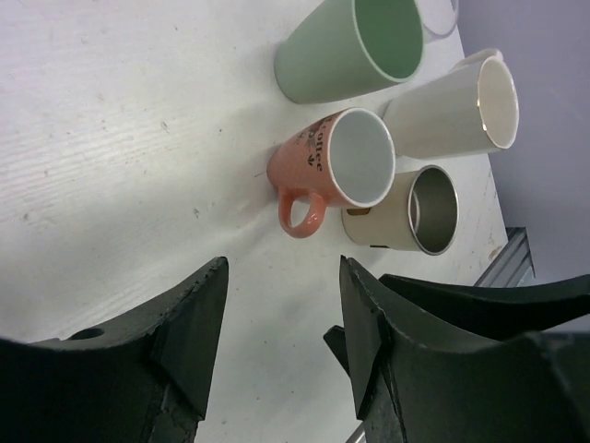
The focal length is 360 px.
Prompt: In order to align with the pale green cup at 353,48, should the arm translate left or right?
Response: Right

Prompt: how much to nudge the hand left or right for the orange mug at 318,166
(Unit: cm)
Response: Right by 2.1 centimetres

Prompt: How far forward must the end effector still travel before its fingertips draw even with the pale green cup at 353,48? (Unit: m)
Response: 0.155 metres

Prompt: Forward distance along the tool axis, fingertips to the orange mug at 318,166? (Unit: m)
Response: 0.104 metres

